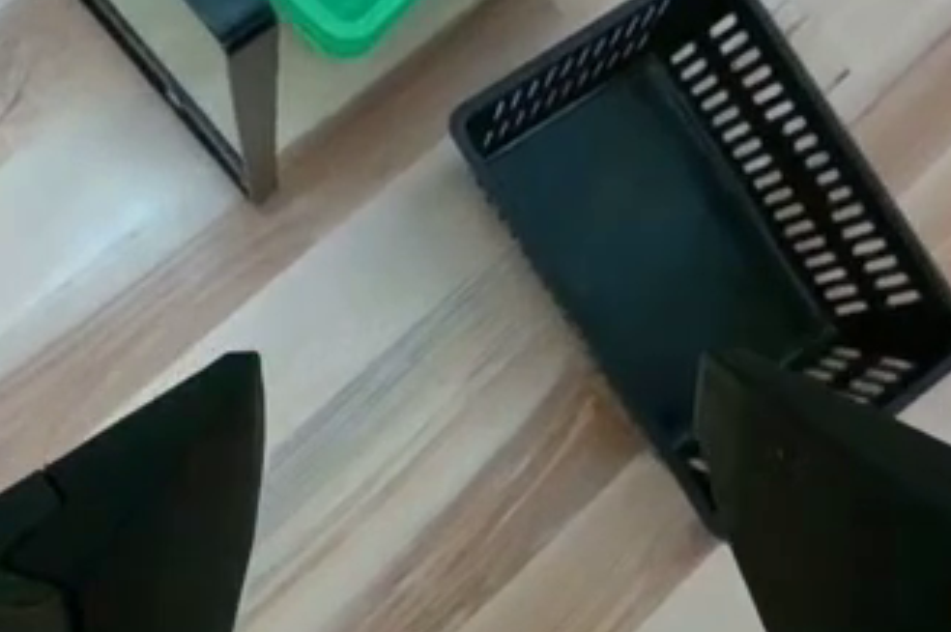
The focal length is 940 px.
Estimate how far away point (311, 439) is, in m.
0.32
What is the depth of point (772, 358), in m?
0.35
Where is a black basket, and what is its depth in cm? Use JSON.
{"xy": [679, 181], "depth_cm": 35.4}
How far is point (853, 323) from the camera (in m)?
0.34
